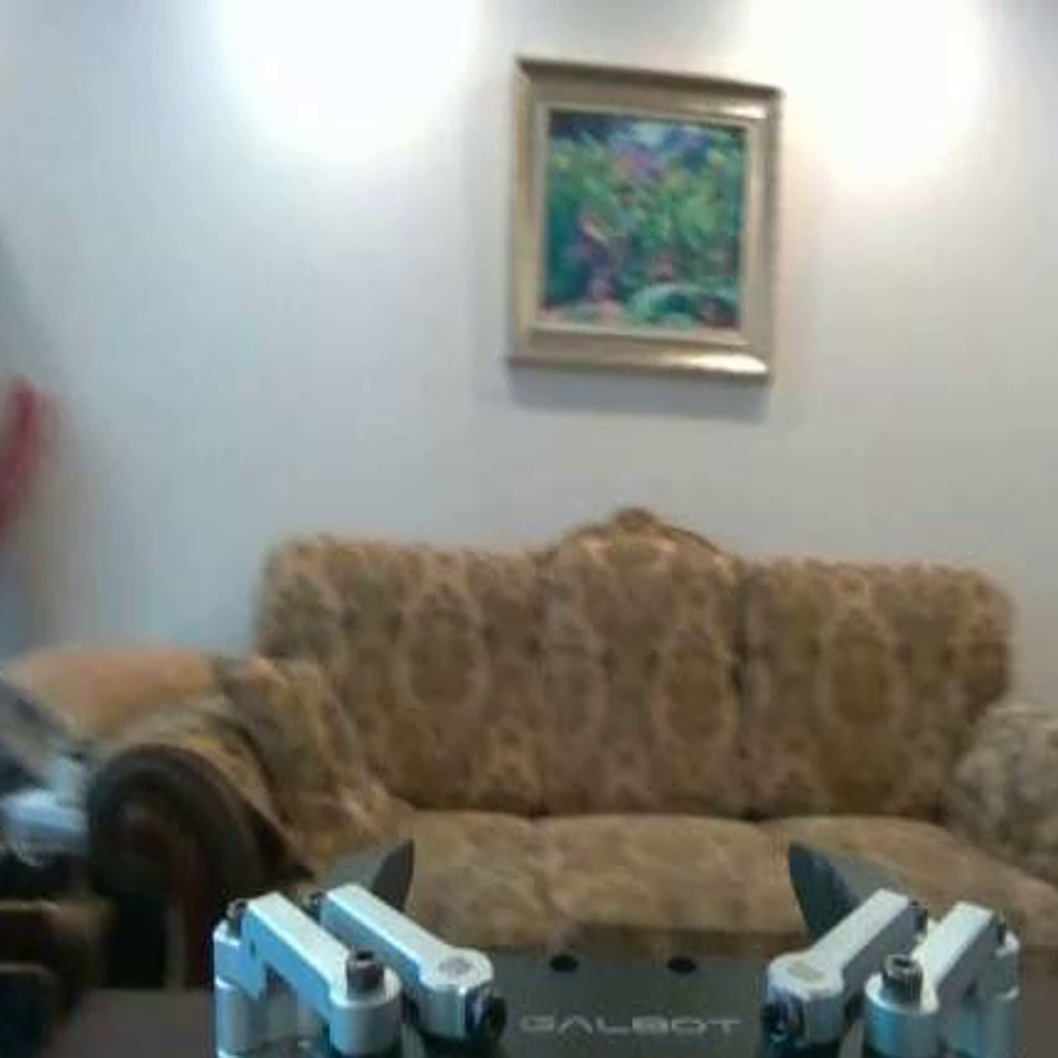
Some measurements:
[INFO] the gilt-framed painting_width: 0.78m
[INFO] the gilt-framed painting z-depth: 2.37m
